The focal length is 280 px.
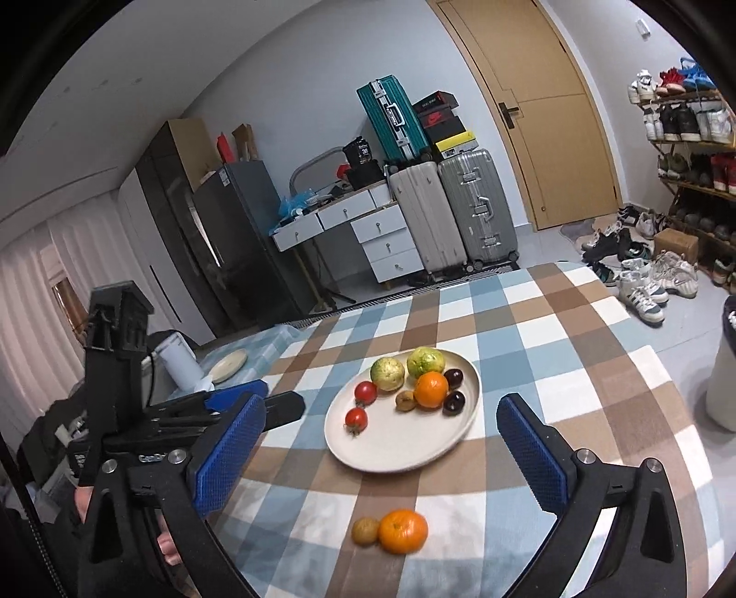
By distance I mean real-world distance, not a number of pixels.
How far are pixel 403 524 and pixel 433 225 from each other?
5.643 ft

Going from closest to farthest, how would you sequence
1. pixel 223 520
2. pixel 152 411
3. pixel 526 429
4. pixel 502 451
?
1. pixel 526 429
2. pixel 152 411
3. pixel 502 451
4. pixel 223 520

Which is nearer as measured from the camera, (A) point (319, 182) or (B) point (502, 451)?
(B) point (502, 451)

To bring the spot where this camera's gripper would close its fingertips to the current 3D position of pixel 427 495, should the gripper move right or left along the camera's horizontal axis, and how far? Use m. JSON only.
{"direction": "right", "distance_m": 0.043}

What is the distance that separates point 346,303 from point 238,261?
100.9 cm

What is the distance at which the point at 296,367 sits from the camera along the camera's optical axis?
22.56 inches

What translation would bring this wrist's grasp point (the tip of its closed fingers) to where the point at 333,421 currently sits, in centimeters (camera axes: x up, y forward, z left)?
(-9.7, 21.9, 6.3)

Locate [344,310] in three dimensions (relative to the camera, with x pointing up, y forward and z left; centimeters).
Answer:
(5.8, 210.2, 27.3)

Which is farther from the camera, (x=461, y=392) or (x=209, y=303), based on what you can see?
(x=209, y=303)

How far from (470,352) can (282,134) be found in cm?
250.5

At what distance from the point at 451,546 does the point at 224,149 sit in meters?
2.840

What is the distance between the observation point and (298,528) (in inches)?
9.18

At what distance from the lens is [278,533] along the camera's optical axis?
9.09 inches

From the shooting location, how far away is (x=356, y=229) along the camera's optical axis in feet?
6.011

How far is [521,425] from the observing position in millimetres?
89

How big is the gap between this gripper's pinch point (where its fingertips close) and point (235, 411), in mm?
67

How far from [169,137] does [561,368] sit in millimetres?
3141

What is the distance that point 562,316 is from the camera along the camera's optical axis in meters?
0.362

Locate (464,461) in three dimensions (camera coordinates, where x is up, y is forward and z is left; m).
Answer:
(-0.142, 0.245, -0.083)

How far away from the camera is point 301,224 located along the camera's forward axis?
1870mm

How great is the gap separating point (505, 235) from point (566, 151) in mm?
1043

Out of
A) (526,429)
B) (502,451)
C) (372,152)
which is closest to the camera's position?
(526,429)

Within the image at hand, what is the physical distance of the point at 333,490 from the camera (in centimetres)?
27.1

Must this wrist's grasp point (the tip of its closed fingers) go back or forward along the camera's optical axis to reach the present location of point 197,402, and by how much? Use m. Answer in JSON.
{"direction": "forward", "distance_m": 0.063}

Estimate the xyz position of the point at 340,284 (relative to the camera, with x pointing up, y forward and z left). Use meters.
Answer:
(0.307, 2.530, 0.368)

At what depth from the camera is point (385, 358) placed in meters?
0.379
